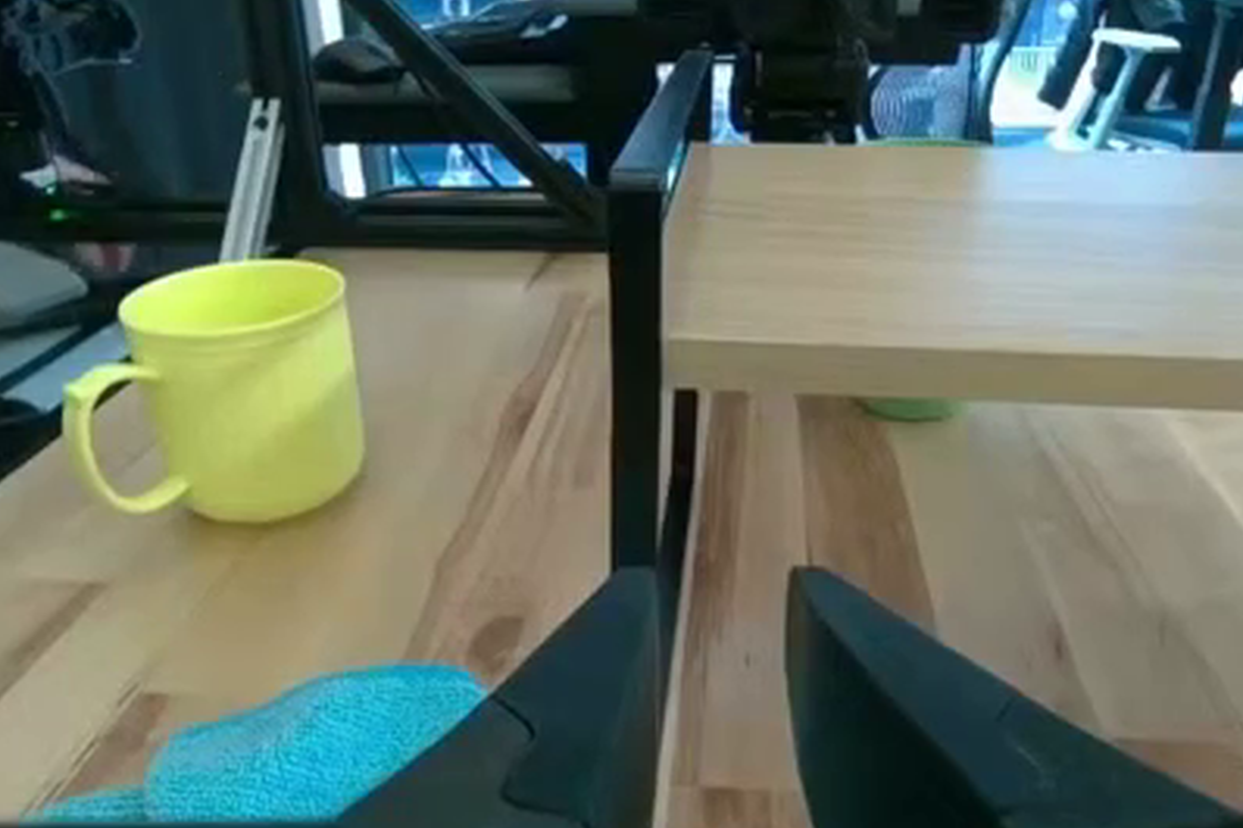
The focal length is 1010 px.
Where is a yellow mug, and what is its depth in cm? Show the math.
Pixel: (238, 339)
Edge pixels: (64, 413), (353, 379)
Span in the image = sqrt((353 - 64)^2 + (413 - 379)^2) = 291 px
Actual span ≈ 10.4 cm
Distance from the camera = focal length * actual span / span in the image = 1010 * 10.4 / 291 = 36.1 cm
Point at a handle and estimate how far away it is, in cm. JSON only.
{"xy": [113, 373], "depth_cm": 36.6}
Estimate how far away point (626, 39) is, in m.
1.018
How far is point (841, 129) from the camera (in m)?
0.695
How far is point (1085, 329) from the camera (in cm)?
21.6
